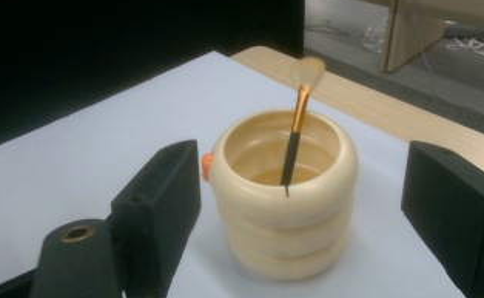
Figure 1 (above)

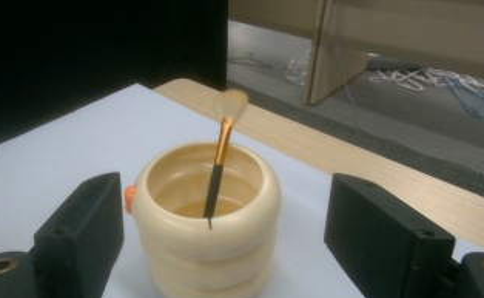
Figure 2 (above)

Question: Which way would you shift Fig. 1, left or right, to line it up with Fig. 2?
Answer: left

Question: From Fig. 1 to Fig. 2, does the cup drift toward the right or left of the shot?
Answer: left

